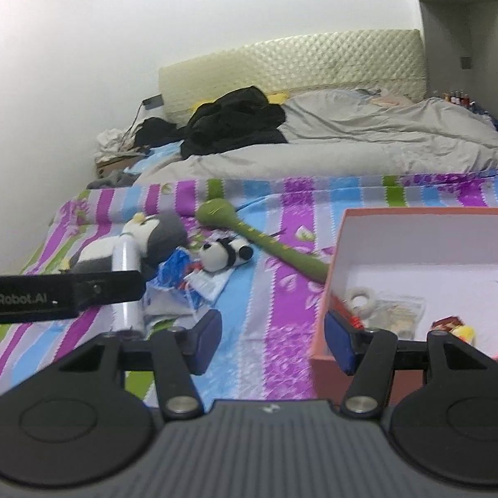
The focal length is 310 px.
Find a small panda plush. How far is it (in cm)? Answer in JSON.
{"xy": [223, 253], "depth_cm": 59.2}
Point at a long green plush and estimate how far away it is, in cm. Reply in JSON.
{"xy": [216, 212], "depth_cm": 74.8}
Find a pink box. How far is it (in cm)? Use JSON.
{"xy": [490, 268], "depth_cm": 44.9}
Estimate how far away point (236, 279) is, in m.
0.576
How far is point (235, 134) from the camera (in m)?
1.121
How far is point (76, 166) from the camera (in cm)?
158.4
